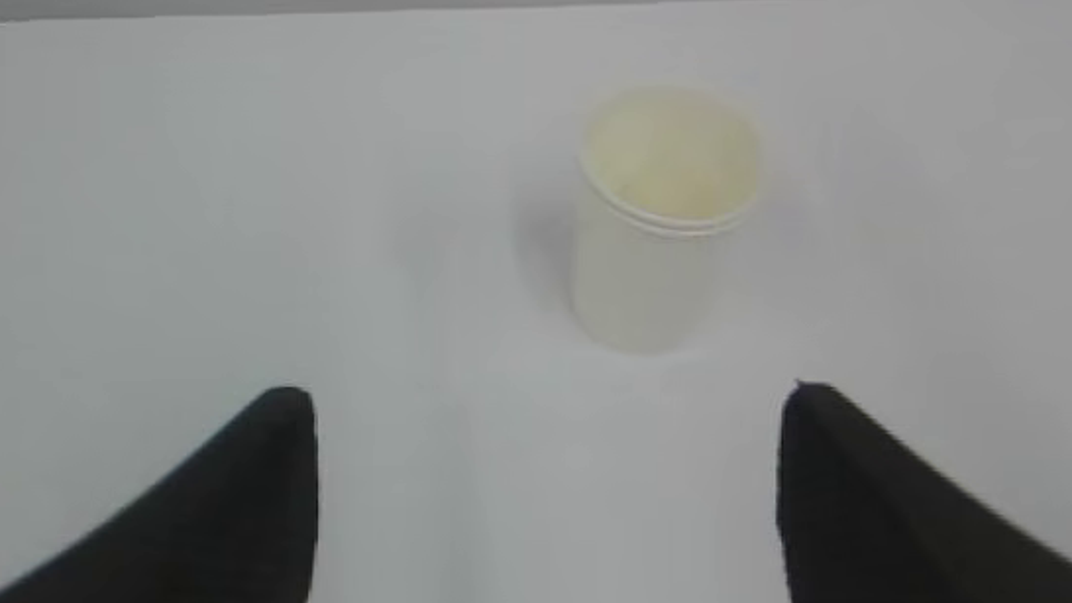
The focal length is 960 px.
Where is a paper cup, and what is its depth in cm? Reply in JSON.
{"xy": [670, 156], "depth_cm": 35.7}
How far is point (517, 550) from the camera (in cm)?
31.2
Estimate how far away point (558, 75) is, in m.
0.49
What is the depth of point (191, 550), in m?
0.08
